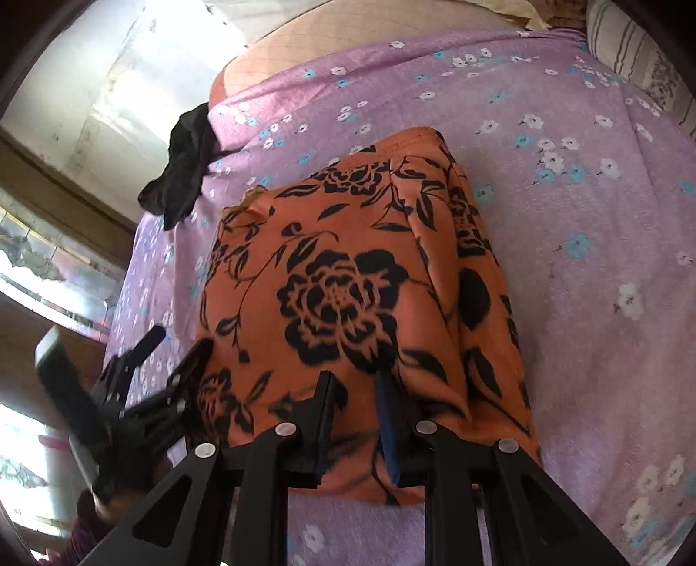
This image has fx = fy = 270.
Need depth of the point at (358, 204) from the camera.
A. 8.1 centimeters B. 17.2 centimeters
B. 17.2 centimeters

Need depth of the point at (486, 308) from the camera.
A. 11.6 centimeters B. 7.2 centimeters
A. 11.6 centimeters

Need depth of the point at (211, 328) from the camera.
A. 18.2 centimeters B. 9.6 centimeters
A. 18.2 centimeters

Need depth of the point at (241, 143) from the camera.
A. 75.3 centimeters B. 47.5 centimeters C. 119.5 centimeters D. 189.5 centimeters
B. 47.5 centimeters

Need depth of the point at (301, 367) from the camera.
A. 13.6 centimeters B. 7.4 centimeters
A. 13.6 centimeters

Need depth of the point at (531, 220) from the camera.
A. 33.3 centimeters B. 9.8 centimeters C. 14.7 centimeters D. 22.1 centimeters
C. 14.7 centimeters

